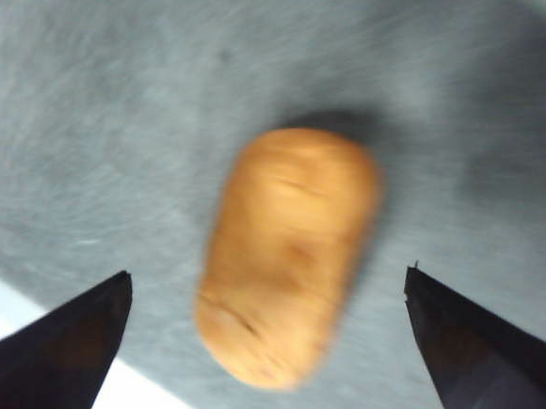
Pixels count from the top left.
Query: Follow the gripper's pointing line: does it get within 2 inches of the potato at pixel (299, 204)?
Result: Yes.
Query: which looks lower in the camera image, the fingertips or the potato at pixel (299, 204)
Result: The fingertips.
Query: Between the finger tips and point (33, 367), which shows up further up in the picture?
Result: The finger tips.
